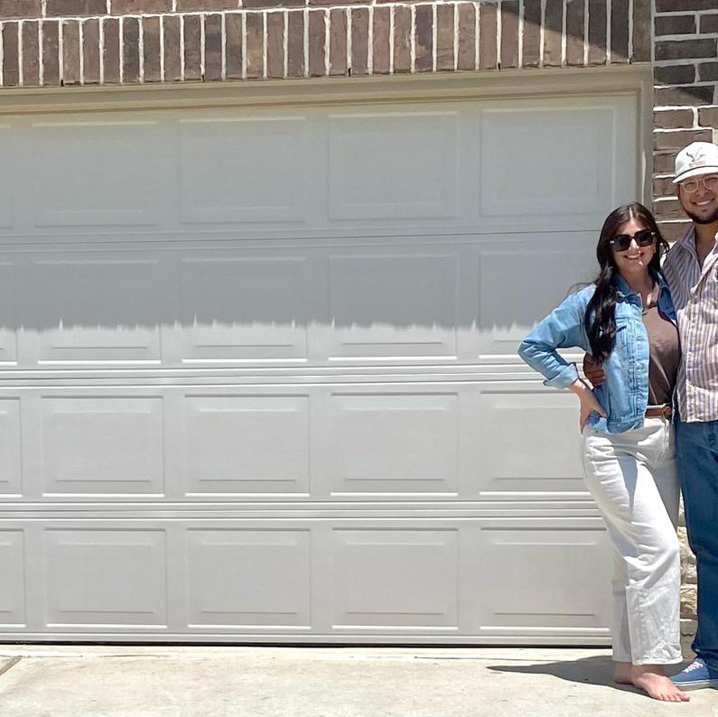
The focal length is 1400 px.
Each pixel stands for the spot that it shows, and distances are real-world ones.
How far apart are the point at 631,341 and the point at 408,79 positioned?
1.48 m

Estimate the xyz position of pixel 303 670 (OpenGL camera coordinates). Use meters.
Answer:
(-0.22, -1.25, -5.81)

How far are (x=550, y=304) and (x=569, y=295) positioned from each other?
381mm

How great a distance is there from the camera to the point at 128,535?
20.3 ft

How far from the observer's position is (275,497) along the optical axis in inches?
239

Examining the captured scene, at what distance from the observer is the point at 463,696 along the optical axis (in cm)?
538

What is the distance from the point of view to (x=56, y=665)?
6.03m

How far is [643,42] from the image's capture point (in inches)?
214

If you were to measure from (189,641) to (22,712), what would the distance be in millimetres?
1001

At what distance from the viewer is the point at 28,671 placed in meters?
5.94

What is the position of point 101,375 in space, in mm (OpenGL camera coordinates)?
(-1103, -66, -6129)

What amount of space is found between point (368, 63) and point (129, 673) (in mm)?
2652

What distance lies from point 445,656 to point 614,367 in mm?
1606

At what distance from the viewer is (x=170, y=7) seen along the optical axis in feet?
18.7

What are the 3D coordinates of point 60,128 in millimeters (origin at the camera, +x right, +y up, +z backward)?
(-1278, 988, -6025)

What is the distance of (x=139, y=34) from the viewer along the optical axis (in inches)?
225

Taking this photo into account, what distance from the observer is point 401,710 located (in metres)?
5.25

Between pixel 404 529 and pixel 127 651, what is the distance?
1.31 metres
